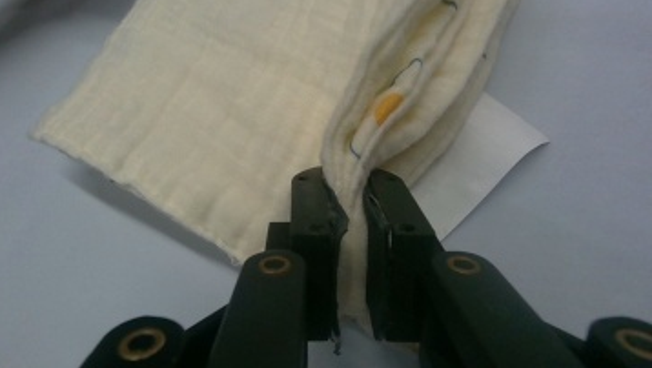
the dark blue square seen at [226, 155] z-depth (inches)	Not in frame
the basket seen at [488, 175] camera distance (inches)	Not in frame
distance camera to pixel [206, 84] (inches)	6
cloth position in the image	[288, 88]
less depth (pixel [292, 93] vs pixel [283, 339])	pixel [283, 339]
